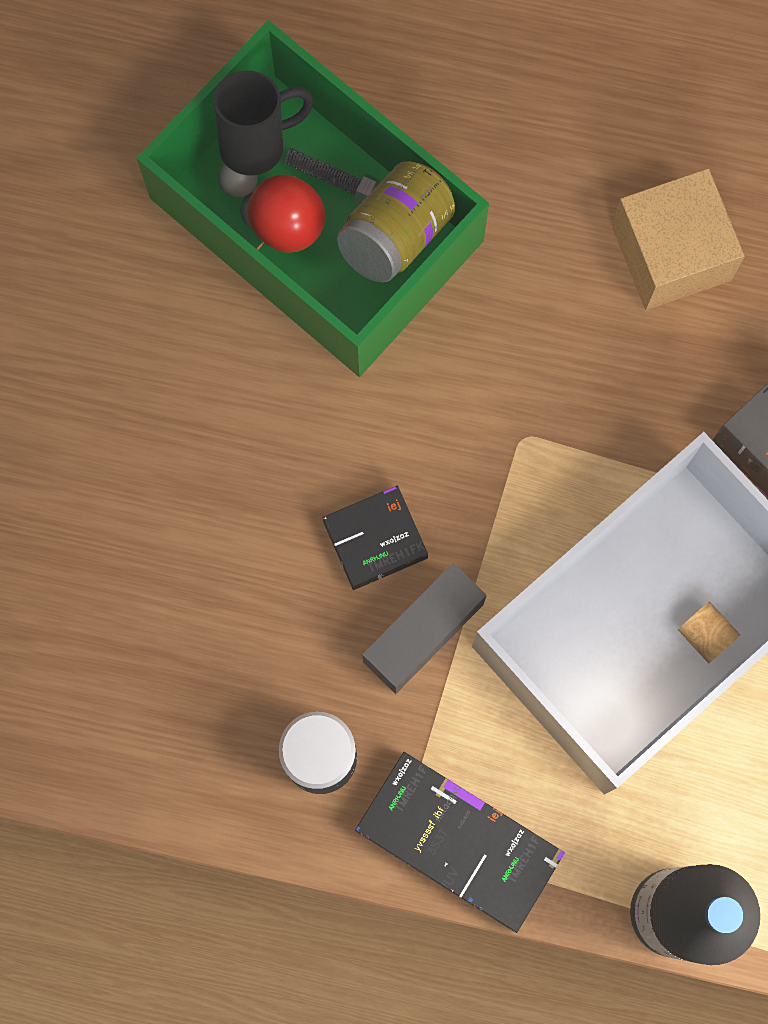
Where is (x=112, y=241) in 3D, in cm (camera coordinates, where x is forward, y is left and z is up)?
(213.9, 29.0, 28.9)

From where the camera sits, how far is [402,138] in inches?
80.05

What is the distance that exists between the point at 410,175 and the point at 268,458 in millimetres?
329

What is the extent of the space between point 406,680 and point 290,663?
125mm

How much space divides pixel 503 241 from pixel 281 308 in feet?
0.81

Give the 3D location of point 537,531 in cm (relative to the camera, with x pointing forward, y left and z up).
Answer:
(207.6, -15.9, -2.0)

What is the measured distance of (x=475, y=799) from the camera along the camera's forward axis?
78.14 inches

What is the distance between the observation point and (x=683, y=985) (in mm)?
2862

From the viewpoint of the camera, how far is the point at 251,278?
6.889 feet

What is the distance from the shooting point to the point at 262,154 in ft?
6.72

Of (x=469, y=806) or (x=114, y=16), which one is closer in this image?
(x=469, y=806)

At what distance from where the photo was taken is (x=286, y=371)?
2111 mm

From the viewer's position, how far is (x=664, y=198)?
205.8 cm

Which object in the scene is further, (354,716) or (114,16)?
(114,16)

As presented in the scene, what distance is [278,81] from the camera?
7.118 feet

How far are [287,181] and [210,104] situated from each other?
12.1cm

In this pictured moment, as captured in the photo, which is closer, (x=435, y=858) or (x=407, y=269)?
(x=435, y=858)

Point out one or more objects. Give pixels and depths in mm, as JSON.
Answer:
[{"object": "ball", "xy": [235, 182], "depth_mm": 2085}, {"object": "bolt", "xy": [332, 175], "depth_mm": 2124}]
